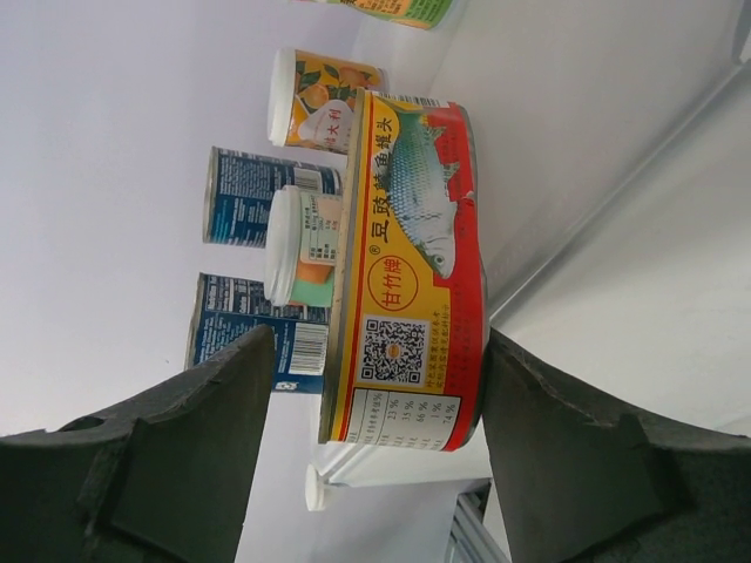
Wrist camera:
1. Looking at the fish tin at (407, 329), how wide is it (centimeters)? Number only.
4.2
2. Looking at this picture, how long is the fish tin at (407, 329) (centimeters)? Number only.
11.2
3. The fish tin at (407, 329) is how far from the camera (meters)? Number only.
0.122
